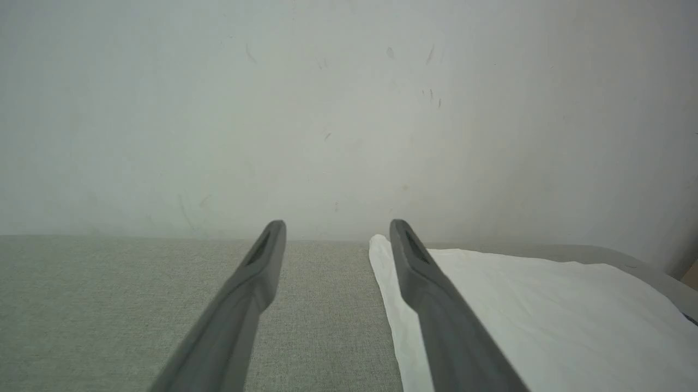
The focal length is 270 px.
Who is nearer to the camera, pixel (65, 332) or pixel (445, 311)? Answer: pixel (445, 311)
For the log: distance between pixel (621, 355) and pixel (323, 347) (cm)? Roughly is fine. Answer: Somewhere around 26 cm.
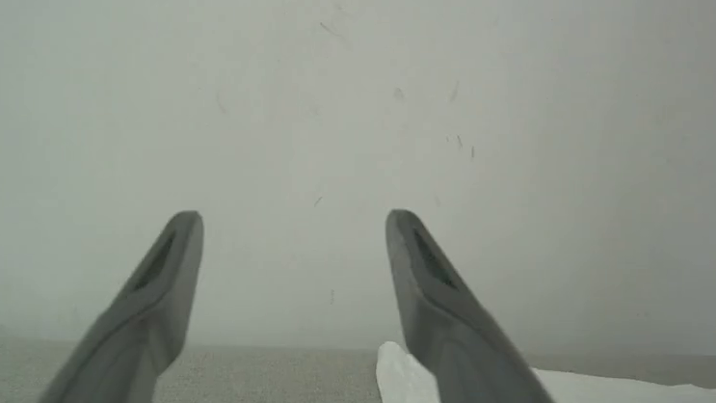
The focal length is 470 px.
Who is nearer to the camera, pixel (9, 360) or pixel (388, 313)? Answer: pixel (9, 360)
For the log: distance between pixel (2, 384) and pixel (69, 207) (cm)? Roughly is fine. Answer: Somewhere around 21 cm.
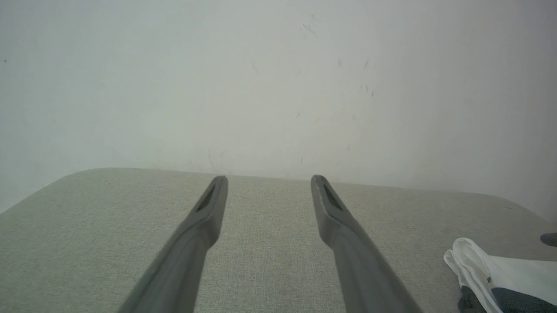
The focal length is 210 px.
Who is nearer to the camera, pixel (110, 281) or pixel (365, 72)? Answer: pixel (110, 281)
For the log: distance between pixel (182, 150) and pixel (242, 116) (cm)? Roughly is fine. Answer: Somewhere around 20 cm.
